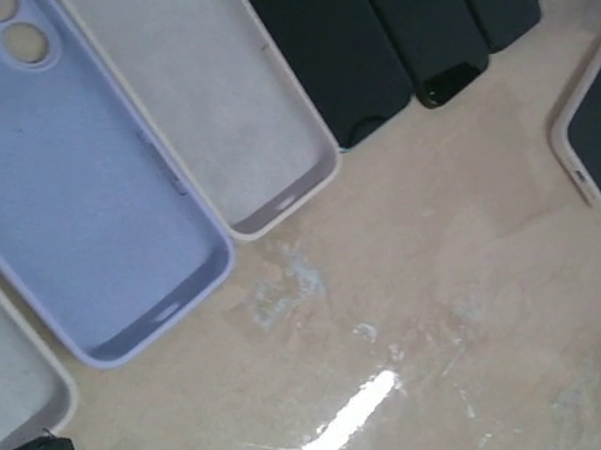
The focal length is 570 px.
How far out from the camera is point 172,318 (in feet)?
0.739

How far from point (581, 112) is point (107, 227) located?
1.108 feet

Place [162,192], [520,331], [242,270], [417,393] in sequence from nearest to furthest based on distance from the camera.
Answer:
[162,192] → [242,270] → [417,393] → [520,331]

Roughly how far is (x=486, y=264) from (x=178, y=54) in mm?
212

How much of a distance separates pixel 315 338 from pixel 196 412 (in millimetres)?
67

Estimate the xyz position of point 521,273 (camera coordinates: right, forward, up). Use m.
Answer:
(0.143, 0.359, -0.031)

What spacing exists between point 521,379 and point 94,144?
27.8 centimetres

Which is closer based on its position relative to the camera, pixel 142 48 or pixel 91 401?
pixel 91 401

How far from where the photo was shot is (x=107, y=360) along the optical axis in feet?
0.694

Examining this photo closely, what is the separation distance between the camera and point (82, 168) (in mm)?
225

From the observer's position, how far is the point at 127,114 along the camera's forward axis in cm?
23.6

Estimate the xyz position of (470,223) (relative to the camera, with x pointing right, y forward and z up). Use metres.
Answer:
(0.103, 0.340, 0.001)

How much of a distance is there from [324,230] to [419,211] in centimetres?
6.6

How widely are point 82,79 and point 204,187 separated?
0.063m

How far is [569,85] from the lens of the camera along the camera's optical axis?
1.377 ft

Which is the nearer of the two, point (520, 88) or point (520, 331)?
point (520, 331)

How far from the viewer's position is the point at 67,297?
214 mm

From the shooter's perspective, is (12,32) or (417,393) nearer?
(12,32)

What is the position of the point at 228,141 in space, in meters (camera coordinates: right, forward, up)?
(-0.032, 0.261, 0.037)

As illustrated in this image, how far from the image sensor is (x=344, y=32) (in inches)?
11.85

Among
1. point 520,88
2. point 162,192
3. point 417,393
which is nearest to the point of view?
point 162,192

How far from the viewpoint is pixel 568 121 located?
0.392 meters

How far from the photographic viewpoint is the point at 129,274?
227mm
